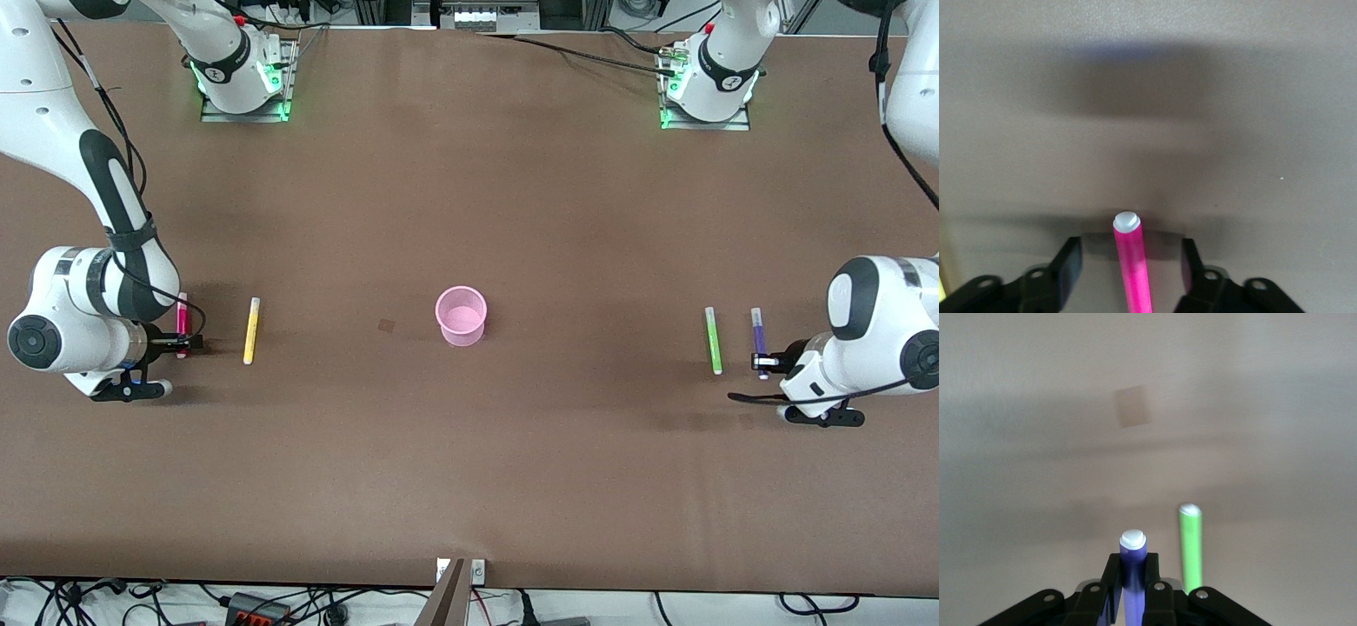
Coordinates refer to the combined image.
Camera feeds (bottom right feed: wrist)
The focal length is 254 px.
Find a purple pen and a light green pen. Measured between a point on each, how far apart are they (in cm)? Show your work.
Purple pen: at (1133, 568), depth ≈ 13.9 cm
Light green pen: at (1190, 548), depth ≈ 23.3 cm
Difference across the image ≈ 5.0 cm
Depth difference = 23.3 - 13.9 = 9.4 cm
Distance = √(difference across the image² + depth difference²) = √(5.0² + 9.4²) = 10.6 cm
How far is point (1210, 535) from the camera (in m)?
0.237
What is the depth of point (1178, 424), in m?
0.203
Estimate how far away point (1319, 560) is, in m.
0.256
